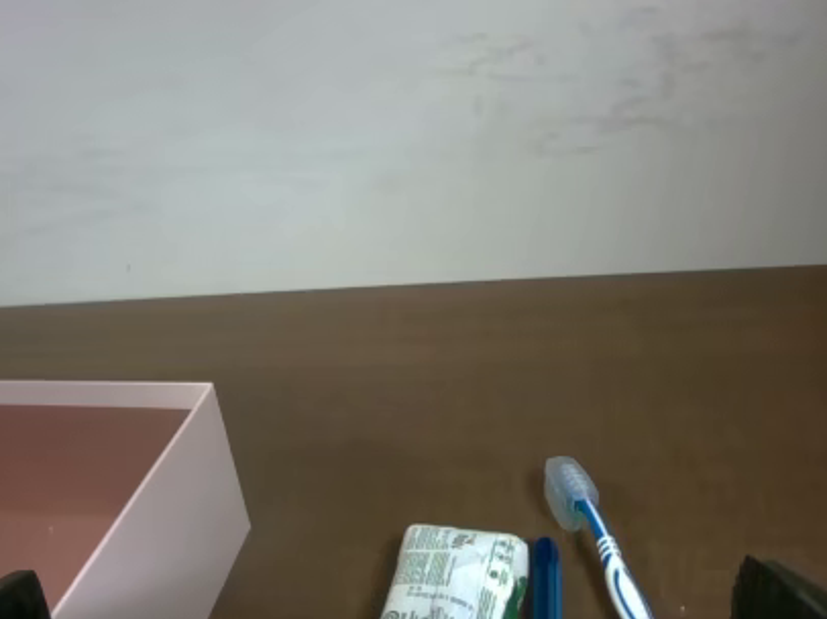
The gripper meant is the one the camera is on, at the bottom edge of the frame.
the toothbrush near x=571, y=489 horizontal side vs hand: right
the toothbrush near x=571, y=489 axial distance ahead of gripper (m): 0.20
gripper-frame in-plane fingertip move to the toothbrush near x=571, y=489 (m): 0.10 to the right / 0.12 down
